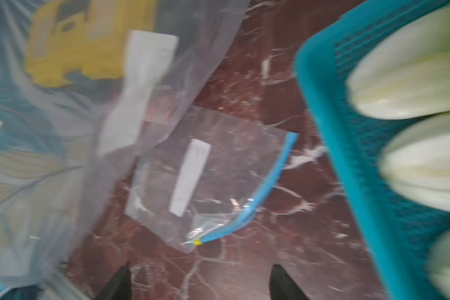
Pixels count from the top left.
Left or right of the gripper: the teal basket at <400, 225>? right
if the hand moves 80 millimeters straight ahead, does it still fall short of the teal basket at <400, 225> yes
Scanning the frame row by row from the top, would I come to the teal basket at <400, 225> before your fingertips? yes
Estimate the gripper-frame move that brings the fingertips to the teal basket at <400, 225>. 251 millimeters to the right / 108 millimeters down / 142 millimeters forward
